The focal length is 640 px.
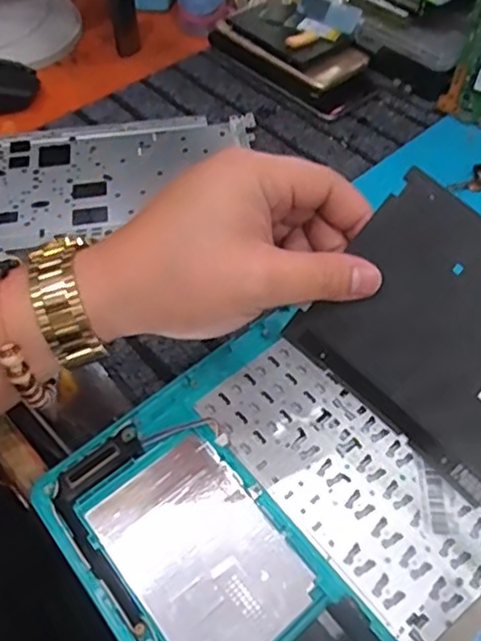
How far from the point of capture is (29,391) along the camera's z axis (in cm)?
30.3

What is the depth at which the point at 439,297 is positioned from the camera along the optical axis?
1.020ft

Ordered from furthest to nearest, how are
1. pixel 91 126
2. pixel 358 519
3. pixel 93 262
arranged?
1. pixel 91 126
2. pixel 358 519
3. pixel 93 262

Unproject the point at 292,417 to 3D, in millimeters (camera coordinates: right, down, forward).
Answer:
(30, 55, 373)

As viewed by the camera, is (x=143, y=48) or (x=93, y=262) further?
(x=143, y=48)

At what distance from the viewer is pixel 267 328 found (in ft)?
1.332

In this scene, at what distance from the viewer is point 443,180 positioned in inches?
18.92

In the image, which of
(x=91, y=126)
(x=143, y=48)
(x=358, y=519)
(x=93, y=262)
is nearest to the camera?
(x=93, y=262)

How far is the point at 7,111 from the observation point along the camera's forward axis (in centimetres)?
56.1

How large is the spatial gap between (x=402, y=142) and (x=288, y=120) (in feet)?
0.327

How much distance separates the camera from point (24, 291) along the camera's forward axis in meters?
0.290

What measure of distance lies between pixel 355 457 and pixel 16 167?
0.349 meters

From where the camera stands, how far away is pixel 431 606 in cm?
31.5

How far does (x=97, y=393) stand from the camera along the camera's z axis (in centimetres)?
53.7

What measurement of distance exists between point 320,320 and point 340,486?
93 millimetres

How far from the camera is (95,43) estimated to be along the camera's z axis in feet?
2.113

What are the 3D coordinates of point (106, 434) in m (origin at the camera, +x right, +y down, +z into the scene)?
(-0.075, 0.064, 0.370)

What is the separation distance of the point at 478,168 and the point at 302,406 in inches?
9.97

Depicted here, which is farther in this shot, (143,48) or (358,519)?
(143,48)

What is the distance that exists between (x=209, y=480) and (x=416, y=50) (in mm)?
400

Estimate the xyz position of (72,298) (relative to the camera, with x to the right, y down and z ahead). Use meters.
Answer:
(-0.075, -0.010, 0.287)

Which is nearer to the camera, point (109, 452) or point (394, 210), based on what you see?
point (394, 210)

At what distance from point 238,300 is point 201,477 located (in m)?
0.120
